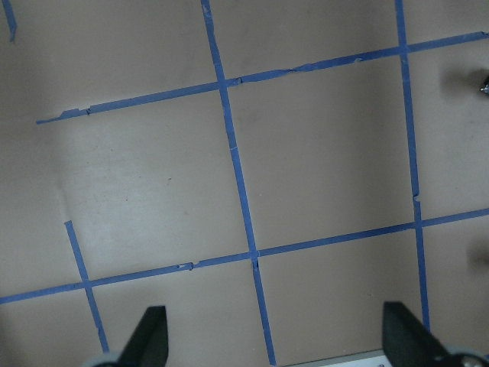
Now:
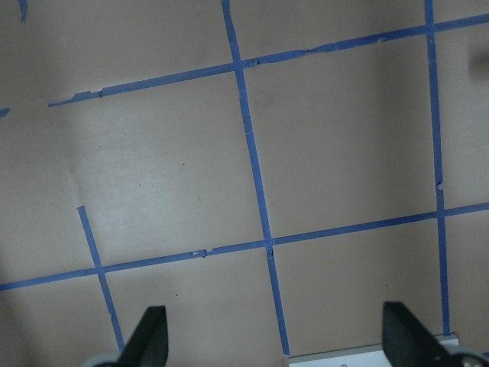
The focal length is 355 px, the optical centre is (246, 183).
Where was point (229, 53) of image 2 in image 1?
[213, 72]
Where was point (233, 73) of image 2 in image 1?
[217, 91]
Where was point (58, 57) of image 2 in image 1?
[46, 76]
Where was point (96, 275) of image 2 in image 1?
[83, 289]
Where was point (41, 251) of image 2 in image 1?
[28, 266]
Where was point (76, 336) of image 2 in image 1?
[63, 351]
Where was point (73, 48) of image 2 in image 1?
[62, 67]
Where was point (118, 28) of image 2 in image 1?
[106, 48]
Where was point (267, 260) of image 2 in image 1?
[252, 272]
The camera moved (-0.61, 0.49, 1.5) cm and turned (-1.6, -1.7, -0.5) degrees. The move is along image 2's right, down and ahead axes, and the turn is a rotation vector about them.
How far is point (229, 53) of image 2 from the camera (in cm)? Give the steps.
Same point in image 1: (213, 72)
Lens distortion: small
With the camera's turn undone = (213, 72) rotated by (1.6, 1.7, 0.5) degrees = (224, 61)
Parallax in y = 61 - 53 = 8 px, too small to triangulate
Depth by eye ≈ 44.0 cm
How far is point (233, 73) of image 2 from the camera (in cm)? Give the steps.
Same point in image 1: (217, 91)
Lens distortion: small
With the camera's turn undone = (217, 91) rotated by (1.6, 1.7, 0.5) degrees = (228, 80)
Parallax in y = 80 - 73 = 7 px, too small to triangulate
Depth by eye ≈ 44.6 cm
